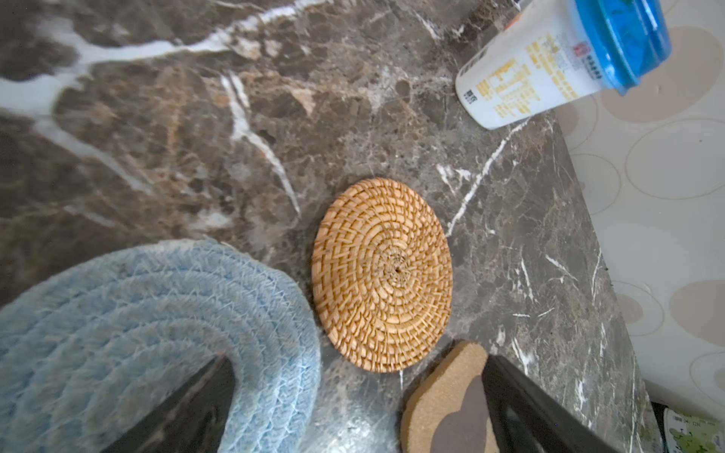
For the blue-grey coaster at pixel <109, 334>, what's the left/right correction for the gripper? 8.1cm to the left.
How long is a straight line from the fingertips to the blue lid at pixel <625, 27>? Approximately 23.0cm.
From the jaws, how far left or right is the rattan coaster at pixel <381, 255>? 1.3cm to the right.
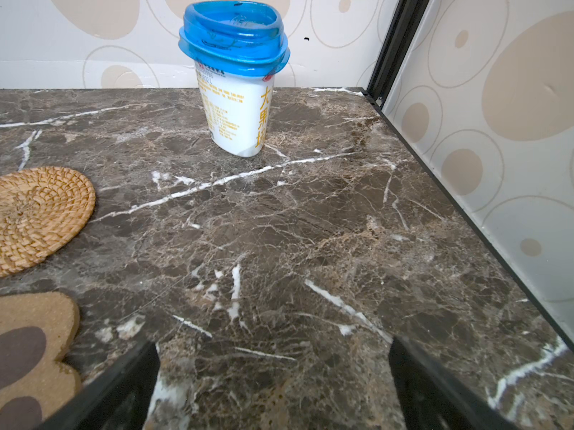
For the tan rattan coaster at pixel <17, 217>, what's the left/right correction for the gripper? 20.8cm to the left.
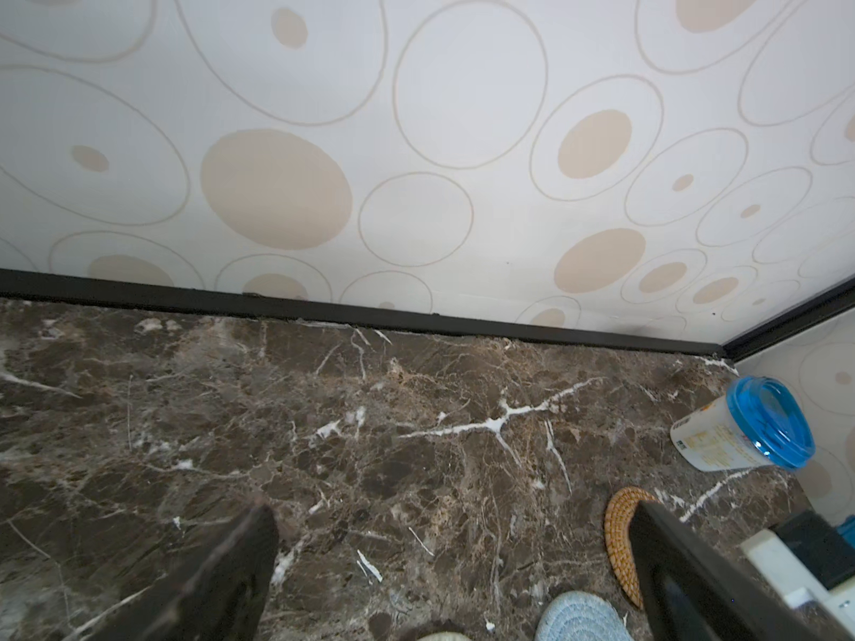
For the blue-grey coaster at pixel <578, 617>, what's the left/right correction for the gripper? 10.3cm to the right.
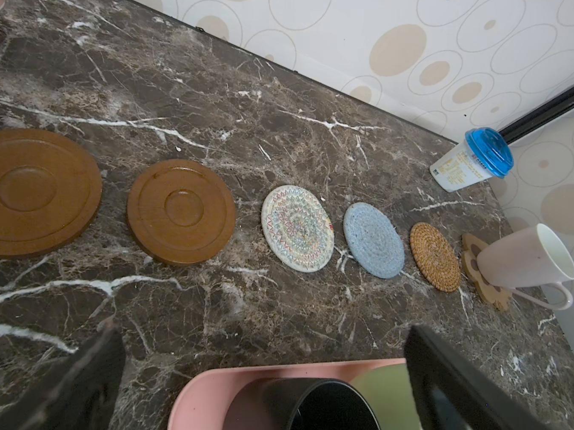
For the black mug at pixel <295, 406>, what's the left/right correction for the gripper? 1.8cm to the right.
